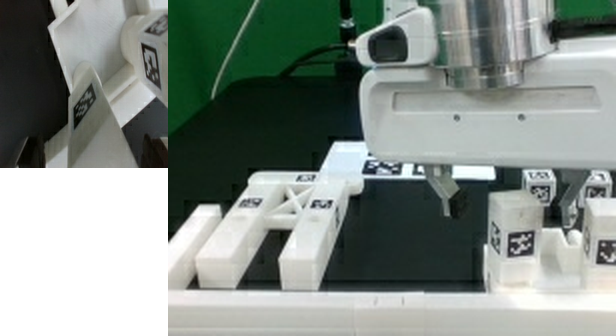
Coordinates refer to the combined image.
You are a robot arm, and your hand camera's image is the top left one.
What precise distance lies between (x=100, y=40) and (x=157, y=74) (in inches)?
2.85

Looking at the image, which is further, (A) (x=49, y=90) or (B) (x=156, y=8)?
(A) (x=49, y=90)

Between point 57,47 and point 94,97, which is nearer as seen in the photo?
point 94,97

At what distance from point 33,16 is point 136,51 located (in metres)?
0.116

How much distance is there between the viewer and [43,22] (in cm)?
14.0

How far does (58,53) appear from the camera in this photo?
0.395ft

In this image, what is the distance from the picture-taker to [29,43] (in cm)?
14.1

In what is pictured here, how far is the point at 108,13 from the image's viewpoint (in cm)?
14.6

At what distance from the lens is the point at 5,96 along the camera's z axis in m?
0.148

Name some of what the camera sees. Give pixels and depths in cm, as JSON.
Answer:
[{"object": "tagged post", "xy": [85, 107], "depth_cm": 8.9}, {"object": "flat white panel", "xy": [75, 45], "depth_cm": 14.8}]

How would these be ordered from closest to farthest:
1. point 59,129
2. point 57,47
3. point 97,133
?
point 97,133
point 57,47
point 59,129

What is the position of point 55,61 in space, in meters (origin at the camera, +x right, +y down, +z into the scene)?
(-0.038, -0.015, 0.149)

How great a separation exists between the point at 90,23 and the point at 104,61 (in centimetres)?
3.3

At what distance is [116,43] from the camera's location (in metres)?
0.154

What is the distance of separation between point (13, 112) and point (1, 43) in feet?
0.164

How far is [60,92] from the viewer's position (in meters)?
0.156

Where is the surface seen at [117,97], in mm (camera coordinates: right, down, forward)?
(37, 10, 137)

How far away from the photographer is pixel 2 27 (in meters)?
0.135
